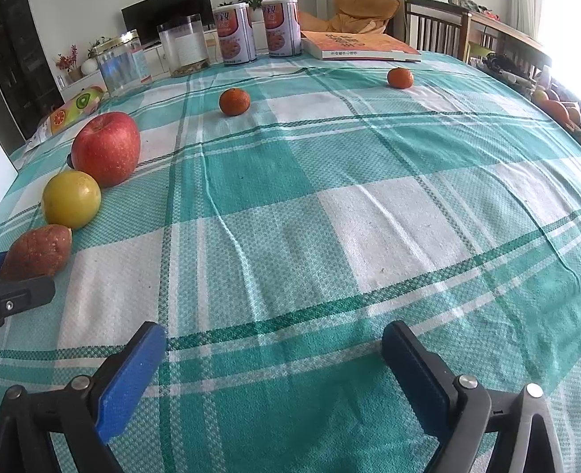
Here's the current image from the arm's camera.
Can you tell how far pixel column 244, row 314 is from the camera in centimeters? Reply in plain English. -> The depth is 12.2 centimetres.
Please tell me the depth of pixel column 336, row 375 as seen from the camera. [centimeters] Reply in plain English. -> Somewhere near 10.2 centimetres.
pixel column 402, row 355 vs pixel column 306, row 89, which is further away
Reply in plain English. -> Pixel column 306, row 89 is further away.
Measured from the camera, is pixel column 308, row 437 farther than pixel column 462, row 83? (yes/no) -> No
